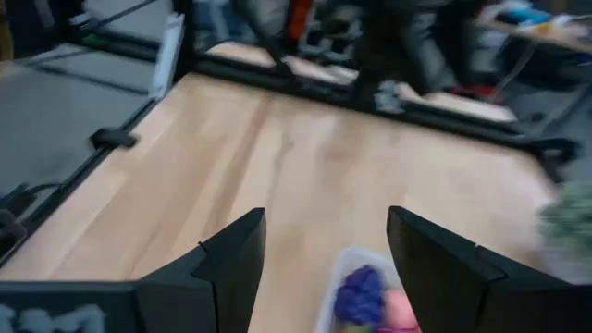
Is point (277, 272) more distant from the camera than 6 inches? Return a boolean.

true

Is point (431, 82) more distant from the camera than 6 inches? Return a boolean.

true

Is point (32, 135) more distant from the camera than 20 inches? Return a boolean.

true

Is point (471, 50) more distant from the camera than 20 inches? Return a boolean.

false

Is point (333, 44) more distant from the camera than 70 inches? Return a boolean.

true

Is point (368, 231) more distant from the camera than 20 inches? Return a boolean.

false

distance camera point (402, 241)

3.6 inches

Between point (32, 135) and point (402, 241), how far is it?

73.8 inches

